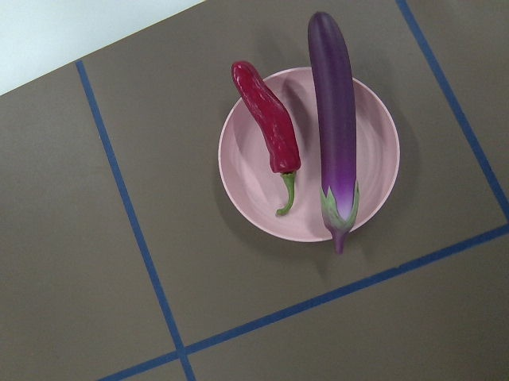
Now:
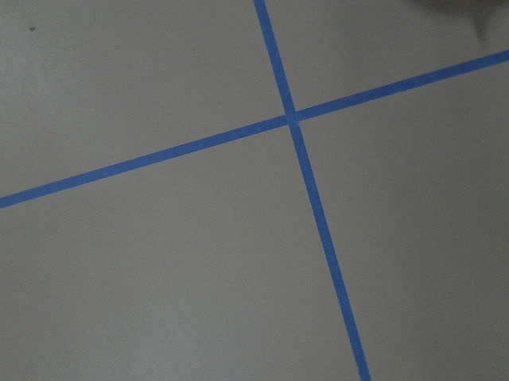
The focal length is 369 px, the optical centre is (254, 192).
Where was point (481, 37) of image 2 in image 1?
[323, 277]
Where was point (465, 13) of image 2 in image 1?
[307, 259]
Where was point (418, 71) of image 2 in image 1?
[276, 308]
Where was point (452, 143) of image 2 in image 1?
[312, 367]
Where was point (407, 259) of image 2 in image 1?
out of view
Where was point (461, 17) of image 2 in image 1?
[305, 261]
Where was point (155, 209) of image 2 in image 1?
out of view
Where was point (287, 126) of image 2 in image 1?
[178, 360]
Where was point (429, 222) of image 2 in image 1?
out of view
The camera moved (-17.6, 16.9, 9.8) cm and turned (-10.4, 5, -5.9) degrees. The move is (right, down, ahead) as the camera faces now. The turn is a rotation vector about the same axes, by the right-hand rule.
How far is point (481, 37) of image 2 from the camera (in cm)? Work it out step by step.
In image 1: (323, 277)
Lens distortion: small
Without the rotation = (323, 277) rotated by (10.4, -5, 5.9) degrees = (283, 213)
Parallax in x = 283 - 481 = -198 px
Pixels from centre = 283 - 254 = 29 px
Depth = (focal length * move right - pixels from centre * move ahead) / parallax = (369 * (-17.6) - 29 * 9.8) / (-198) = (-6494.4 - 284.2) / (-198) = -6778.6 / (-198) = 34.2 cm
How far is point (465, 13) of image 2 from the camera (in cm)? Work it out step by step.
In image 1: (307, 259)
Lens distortion: small
Without the rotation = (307, 259) rotated by (10.4, -5, 5.9) degrees = (270, 194)
Parallax in x = 270 - 465 = -195 px
Pixels from centre = 270 - 254 = 16 px
Depth = (focal length * move right - pixels from centre * move ahead) / parallax = (369 * (-17.6) - 16 * 9.8) / (-195) = (-6494.4 - 156.8) / (-195) = -6651.2 / (-195) = 34.1 cm
